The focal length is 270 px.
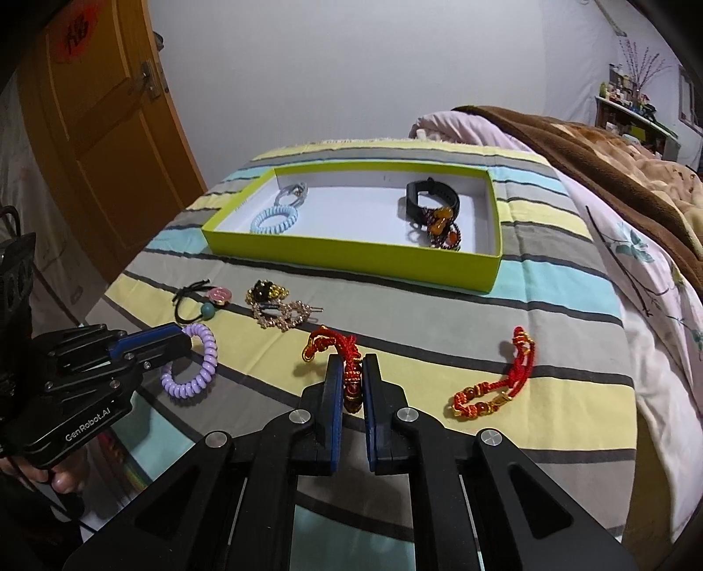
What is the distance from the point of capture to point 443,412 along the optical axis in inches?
5.16

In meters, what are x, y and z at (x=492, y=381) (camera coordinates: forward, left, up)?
(0.136, -0.083, -0.050)

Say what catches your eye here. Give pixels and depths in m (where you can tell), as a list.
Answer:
- green box (351, 259): 0.203 m
- limp red cord bracelet (333, 346)

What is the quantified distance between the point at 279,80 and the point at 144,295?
4.033 feet

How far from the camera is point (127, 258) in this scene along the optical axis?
1.142m

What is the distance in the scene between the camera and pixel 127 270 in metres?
0.306

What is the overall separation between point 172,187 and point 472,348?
1240mm

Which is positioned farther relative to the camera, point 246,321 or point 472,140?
point 472,140

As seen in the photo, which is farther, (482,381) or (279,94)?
(279,94)

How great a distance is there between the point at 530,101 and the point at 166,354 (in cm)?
198.0

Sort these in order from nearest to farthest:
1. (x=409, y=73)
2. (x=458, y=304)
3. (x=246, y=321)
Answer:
1. (x=458, y=304)
2. (x=246, y=321)
3. (x=409, y=73)

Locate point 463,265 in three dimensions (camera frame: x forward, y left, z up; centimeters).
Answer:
(16.9, -7.6, 2.0)

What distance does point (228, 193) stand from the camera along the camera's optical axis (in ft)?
1.304

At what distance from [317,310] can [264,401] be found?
7.5cm

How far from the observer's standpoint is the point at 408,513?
9.7 centimetres

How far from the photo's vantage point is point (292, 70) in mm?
916

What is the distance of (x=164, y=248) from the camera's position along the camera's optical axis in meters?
0.319

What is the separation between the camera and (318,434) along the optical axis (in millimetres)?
71
